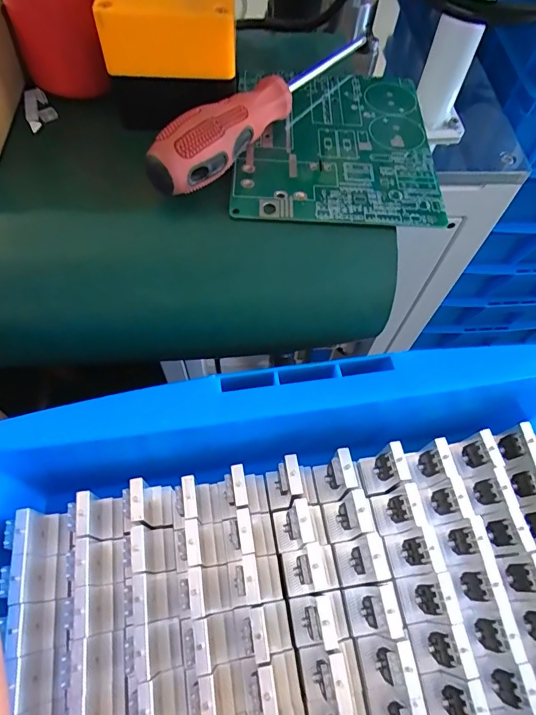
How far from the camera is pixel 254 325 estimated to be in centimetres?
27.9

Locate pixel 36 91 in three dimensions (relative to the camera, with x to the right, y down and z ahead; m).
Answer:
(-0.151, -0.173, 0.287)

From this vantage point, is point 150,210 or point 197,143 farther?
point 150,210

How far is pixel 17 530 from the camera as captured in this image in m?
0.257

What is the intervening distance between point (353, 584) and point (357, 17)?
552mm

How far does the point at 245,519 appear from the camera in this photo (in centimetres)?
26.3

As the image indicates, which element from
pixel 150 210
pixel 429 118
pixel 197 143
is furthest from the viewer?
pixel 429 118

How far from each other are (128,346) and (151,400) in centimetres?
4.7

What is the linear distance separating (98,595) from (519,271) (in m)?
0.878

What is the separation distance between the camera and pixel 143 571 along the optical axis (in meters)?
0.249

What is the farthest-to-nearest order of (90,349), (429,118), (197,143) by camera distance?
1. (429,118)
2. (90,349)
3. (197,143)

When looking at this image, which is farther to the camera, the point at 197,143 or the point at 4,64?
the point at 4,64

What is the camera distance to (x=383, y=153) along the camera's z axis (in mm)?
276

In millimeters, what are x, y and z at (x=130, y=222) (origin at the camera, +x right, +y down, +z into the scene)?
(-80, -78, 255)

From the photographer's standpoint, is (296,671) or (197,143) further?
(296,671)

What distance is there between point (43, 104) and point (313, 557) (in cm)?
33.0

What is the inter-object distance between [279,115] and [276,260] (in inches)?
3.65

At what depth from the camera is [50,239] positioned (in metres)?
0.260

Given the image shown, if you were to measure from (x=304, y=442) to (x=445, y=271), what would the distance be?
1.194ft

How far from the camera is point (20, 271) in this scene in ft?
0.854

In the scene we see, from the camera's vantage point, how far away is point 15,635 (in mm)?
234

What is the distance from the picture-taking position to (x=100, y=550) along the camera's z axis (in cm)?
27.4

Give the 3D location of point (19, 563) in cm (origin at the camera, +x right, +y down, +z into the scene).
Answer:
(-14.2, 11.8, 25.2)
